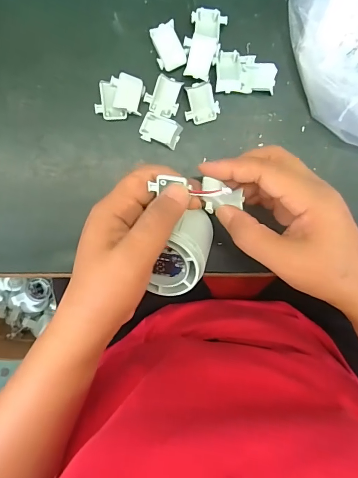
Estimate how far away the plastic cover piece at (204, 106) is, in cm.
31.0
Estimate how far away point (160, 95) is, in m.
0.30
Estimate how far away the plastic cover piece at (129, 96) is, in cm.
30.7
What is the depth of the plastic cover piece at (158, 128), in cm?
31.3
